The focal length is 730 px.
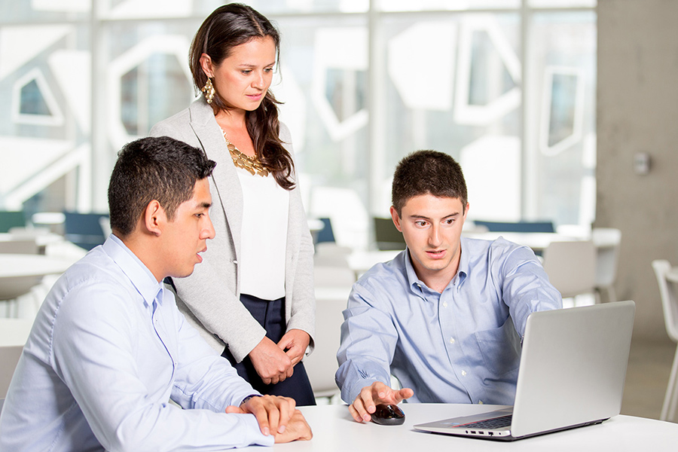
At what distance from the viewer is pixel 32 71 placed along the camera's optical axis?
9070mm

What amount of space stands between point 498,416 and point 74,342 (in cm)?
80

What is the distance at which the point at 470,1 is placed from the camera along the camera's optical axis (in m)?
8.24

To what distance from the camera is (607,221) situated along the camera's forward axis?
618 centimetres

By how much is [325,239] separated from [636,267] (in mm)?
2798

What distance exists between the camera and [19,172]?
907 centimetres

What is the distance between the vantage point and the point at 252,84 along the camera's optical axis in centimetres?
186

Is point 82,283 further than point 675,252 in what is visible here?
No

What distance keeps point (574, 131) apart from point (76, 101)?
235 inches

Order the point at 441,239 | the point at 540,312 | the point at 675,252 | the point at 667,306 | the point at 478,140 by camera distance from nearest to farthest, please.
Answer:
the point at 540,312
the point at 441,239
the point at 667,306
the point at 675,252
the point at 478,140

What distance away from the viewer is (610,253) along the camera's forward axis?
18.5ft

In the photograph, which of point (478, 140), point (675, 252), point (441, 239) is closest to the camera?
point (441, 239)

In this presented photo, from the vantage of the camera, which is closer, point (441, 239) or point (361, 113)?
point (441, 239)

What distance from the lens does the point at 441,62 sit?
27.3ft

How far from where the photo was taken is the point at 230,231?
72.1 inches

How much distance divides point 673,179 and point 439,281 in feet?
15.6

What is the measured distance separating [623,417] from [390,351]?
58cm

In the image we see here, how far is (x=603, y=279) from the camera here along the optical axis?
562 cm

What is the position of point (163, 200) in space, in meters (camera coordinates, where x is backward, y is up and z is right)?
(-1.36, 0.05, -0.33)

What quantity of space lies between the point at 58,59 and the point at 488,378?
27.9ft

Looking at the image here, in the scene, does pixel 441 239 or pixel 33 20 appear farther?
pixel 33 20

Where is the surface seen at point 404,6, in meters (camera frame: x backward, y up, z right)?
(-8.40, 2.53, 0.75)

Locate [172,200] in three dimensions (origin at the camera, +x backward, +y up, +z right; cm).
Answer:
(-137, 5, -31)
